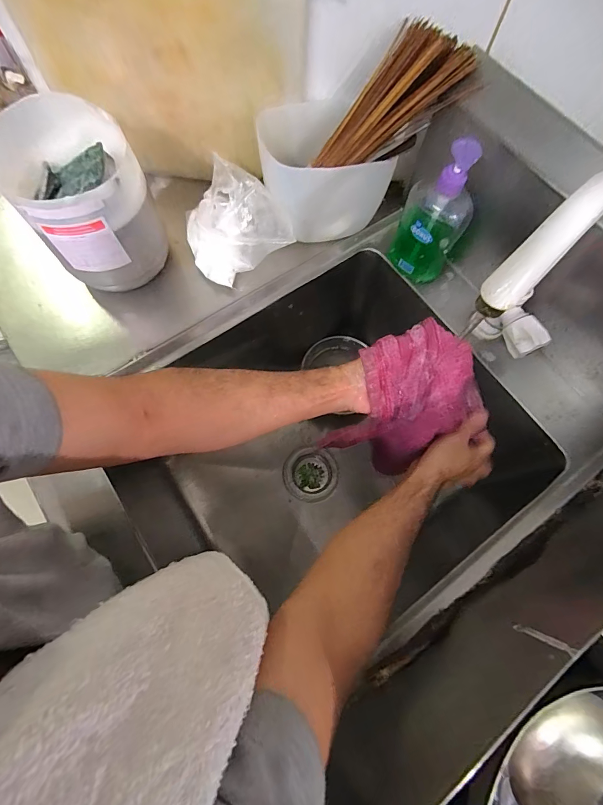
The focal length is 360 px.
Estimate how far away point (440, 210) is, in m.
0.460
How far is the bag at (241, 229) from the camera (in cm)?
53.8
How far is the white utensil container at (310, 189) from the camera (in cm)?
52.9
